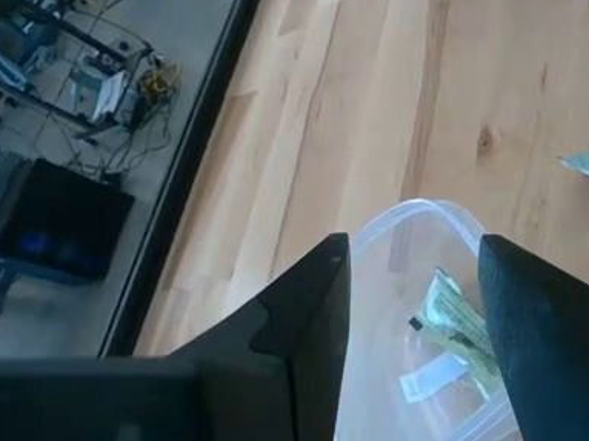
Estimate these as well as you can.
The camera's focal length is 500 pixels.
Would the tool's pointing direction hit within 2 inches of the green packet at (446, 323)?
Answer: no
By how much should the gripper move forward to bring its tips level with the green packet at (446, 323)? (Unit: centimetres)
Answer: ~8.3 centimetres
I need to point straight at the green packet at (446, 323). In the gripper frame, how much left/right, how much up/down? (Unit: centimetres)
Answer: right: 2.2 centimetres, down: 8.0 centimetres
